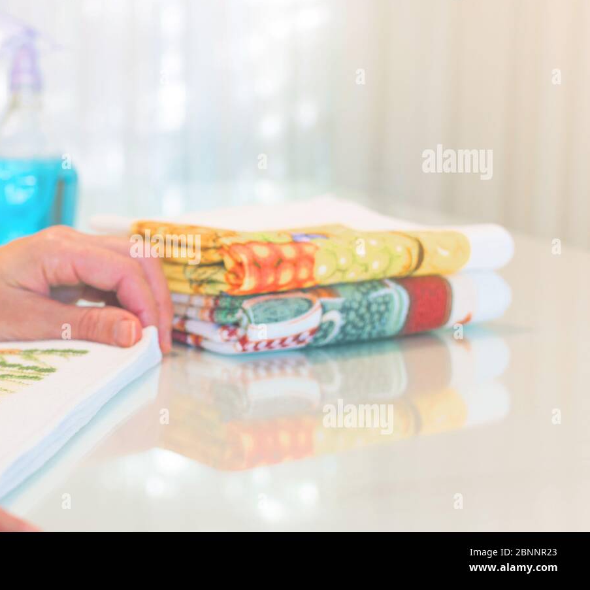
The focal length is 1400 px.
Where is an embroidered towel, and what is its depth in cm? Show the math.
Position in the image: (338, 312)
Endpoints: (174, 327), (508, 295)
Size in pixels = √((508 - 174)² + (327 - 295)²) = 336 px
Actual size ≈ 23.4 cm
Depth = focal length × actual size / size in pixels = 1400 × 23.4 / 336 = 97.5 cm
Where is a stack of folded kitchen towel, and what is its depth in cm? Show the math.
Position in the image: (325, 275)
Endpoints: (168, 275), (495, 275)
Size in pixels = 495 - 168 = 327 px
Actual size ≈ 22.9 cm
Depth = focal length × actual size / size in pixels = 1400 × 22.9 / 327 = 98.0 cm
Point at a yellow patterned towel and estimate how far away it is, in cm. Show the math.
Position in the image: (293, 257)
Endpoints: (136, 251), (470, 254)
Size in pixels = √((470 - 136)² + (254 - 251)²) = 334 px
Actual size ≈ 23.2 cm
Depth = focal length × actual size / size in pixels = 1400 × 23.2 / 334 = 97.2 cm
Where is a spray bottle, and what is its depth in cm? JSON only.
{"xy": [19, 141], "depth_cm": 130.3}
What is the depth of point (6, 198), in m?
1.279
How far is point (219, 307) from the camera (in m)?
0.964
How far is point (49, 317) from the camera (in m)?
0.954
